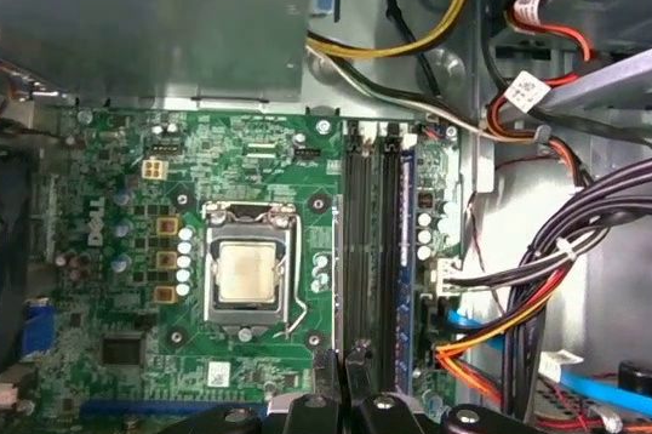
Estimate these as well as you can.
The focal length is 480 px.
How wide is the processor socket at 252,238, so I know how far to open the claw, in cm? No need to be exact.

about 5 cm

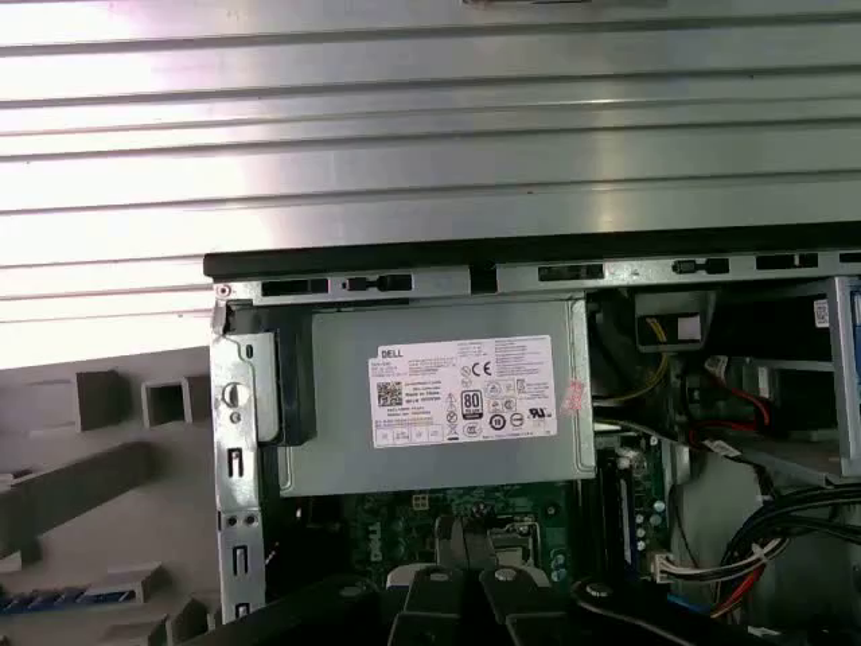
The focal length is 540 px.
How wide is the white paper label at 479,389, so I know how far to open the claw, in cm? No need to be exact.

about 4 cm

